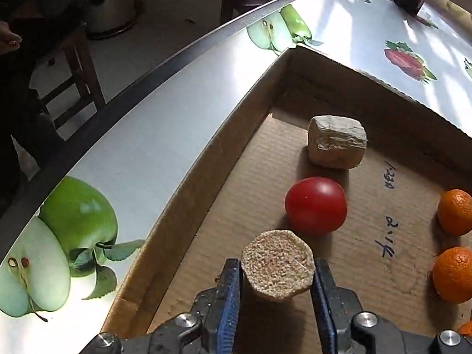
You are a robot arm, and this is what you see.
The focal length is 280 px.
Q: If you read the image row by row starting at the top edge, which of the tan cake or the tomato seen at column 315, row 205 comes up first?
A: The tomato
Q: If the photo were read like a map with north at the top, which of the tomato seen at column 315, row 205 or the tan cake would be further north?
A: The tomato
